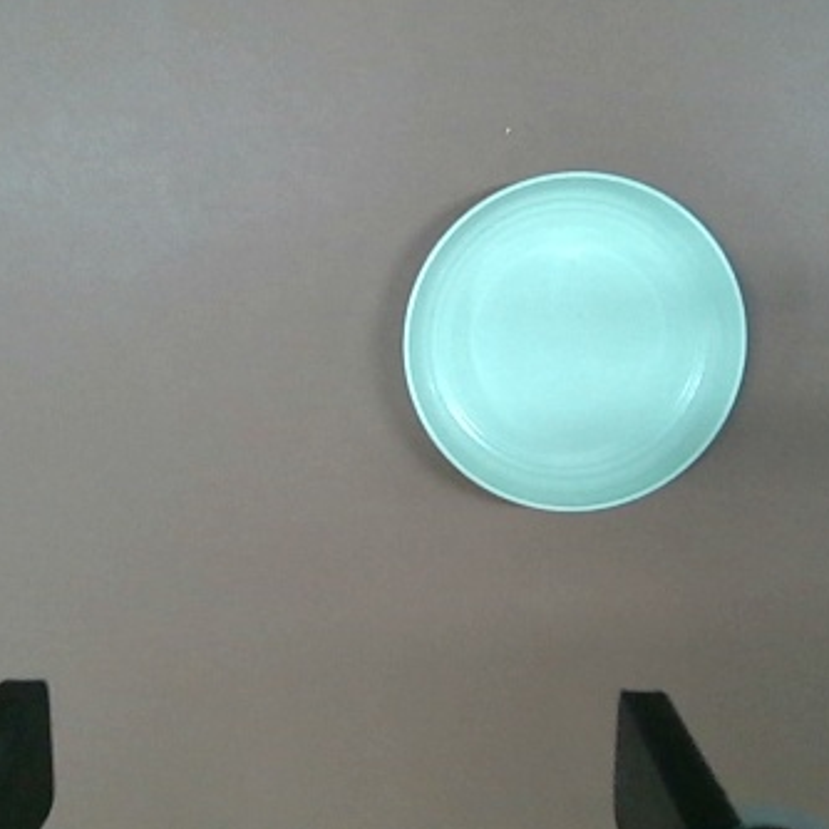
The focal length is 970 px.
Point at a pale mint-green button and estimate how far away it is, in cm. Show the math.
Location: (577, 313)
Opposite edges: (405, 341), (745, 341)
Apparent span = 745 − 405 = 340 px
Actual span ≈ 18.3 cm
Distance from the camera = focal length × actual span ÷ apparent span = 970 × 18.3 ÷ 340 = 52.2 cm
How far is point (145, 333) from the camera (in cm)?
54.8
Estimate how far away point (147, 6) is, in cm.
52.2
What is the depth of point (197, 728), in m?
0.578
